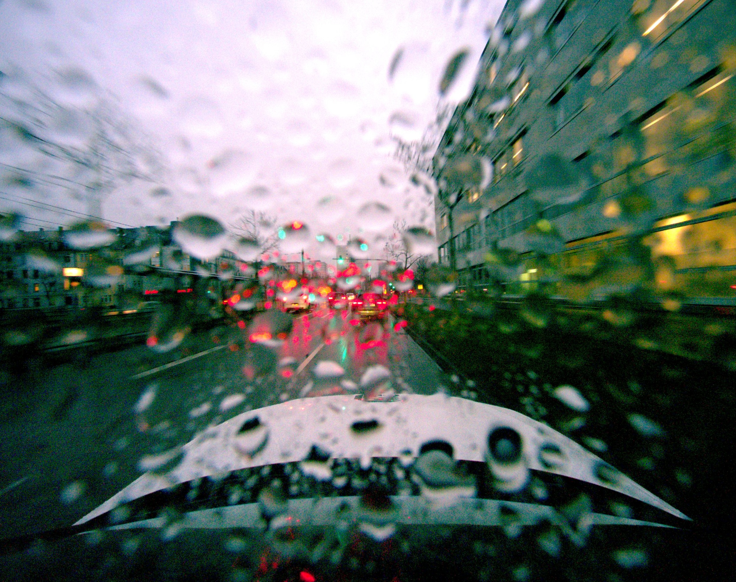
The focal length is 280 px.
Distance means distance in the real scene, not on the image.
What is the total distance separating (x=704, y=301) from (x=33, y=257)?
103630 millimetres

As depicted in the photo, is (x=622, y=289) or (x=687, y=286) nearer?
(x=687, y=286)

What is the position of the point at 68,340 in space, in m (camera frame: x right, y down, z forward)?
(-8.28, 1.36, 7.49)

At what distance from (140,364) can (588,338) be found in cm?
972

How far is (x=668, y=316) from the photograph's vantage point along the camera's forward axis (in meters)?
7.48

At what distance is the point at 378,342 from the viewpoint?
1296 centimetres

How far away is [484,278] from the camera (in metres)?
23.2

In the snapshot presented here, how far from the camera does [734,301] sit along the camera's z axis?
7.34 meters

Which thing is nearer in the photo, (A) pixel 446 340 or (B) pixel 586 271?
(A) pixel 446 340

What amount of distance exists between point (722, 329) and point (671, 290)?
504 centimetres

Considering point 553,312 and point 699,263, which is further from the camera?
point 553,312

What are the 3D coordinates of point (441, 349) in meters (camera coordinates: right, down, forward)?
(1.67, 1.44, 6.73)

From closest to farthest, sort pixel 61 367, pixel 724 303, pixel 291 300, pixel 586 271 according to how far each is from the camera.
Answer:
pixel 61 367
pixel 724 303
pixel 586 271
pixel 291 300

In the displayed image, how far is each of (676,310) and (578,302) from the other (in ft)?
13.2

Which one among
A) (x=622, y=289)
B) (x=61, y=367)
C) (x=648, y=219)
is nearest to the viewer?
(x=61, y=367)

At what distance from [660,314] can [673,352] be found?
213 inches

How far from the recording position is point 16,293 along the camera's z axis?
6282cm

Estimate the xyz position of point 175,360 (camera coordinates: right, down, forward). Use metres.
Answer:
(-4.66, 1.65, 6.48)

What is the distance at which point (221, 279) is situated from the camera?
15.6 meters

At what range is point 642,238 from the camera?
373 inches

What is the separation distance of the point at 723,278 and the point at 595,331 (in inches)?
206

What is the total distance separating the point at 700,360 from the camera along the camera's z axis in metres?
3.50

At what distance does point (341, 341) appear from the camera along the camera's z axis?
12.8 meters
